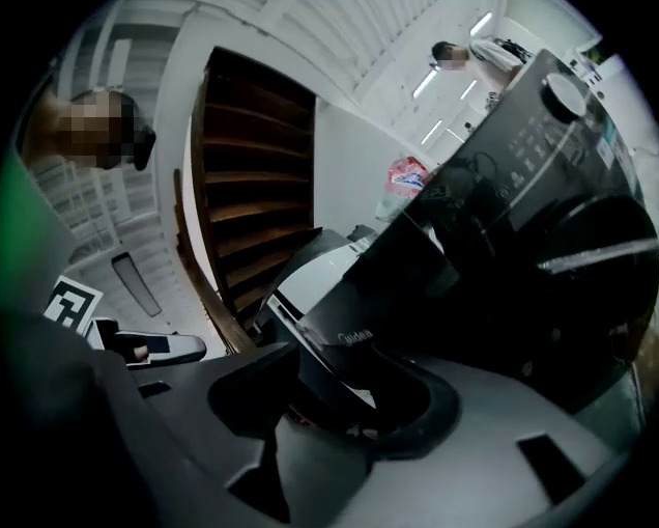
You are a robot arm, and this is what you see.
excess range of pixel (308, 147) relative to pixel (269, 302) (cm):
98
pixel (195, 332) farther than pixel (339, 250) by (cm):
248
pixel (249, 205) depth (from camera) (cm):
134
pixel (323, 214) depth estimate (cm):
197
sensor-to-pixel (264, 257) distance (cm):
168
